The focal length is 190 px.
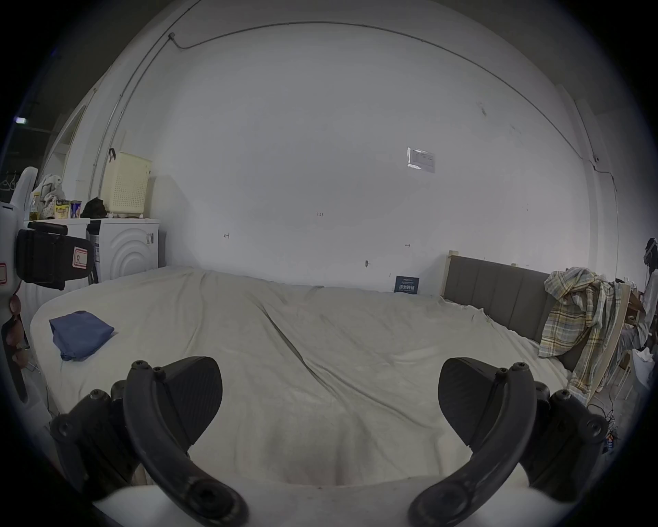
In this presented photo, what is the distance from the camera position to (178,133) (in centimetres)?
111.8

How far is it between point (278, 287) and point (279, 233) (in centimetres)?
37.9

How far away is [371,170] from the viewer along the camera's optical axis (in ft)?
3.922

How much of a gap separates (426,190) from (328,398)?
1370 millimetres

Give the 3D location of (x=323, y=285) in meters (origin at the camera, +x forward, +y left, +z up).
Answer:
(1.286, 0.038, -0.142)

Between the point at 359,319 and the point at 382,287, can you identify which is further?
the point at 382,287

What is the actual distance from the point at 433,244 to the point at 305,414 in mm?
1314

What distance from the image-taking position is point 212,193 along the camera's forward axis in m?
1.203

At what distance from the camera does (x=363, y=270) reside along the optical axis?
1.277 metres

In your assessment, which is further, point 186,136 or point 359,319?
point 186,136

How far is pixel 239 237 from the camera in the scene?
4.086 ft

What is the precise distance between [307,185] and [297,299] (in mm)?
750

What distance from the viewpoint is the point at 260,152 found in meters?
1.171

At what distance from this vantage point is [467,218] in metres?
1.234

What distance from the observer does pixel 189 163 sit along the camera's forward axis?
1.165m

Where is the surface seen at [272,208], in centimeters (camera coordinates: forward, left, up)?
(122.4, 36.9, 36.8)

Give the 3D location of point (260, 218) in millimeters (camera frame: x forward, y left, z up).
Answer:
(1231, 458, 306)

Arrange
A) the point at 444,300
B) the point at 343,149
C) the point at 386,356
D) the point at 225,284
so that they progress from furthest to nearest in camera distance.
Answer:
the point at 343,149 > the point at 444,300 > the point at 225,284 > the point at 386,356

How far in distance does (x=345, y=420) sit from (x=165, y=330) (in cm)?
53.9

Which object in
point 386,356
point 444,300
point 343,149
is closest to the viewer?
point 386,356

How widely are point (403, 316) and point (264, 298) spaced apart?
628 millimetres

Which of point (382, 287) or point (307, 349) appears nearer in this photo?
point (307, 349)

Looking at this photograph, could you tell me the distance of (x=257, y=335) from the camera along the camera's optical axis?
0.530 metres
